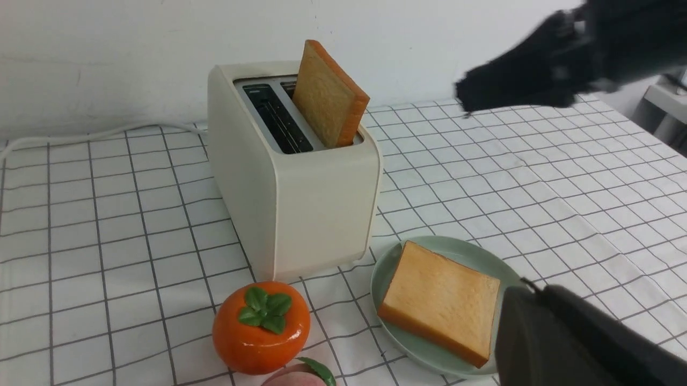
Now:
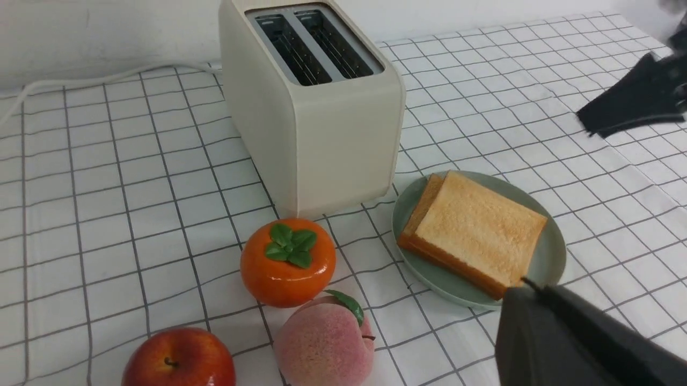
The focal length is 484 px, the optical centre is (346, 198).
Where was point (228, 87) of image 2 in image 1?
[212, 149]
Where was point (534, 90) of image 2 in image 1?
[506, 159]
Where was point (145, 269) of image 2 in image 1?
[115, 331]
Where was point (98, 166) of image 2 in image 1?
[76, 223]
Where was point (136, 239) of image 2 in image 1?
[109, 299]
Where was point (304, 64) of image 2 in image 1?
[287, 131]
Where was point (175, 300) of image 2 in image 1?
[145, 364]
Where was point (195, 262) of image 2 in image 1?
[167, 325]
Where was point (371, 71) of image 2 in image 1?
[351, 141]
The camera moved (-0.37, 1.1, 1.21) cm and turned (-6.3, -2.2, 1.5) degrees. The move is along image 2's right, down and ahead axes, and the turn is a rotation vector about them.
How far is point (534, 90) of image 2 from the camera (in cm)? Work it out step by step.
Match in image 1: (506, 159)
Lens distortion: small
Without the rotation = (506, 159) rotated by (6.3, 2.2, -1.5) degrees = (528, 99)
Disparity in y = 99 − 90 = 9 px, too small to triangulate
Estimated depth ≈ 75.8 cm
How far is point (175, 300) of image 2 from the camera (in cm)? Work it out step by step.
Match in image 1: (145, 364)
Lens distortion: small
Without the rotation = (145, 364) rotated by (6.3, 2.2, -1.5) degrees = (176, 309)
Disparity in y = 309 − 300 = 9 px, too small to triangulate
Estimated depth ≈ 43.7 cm
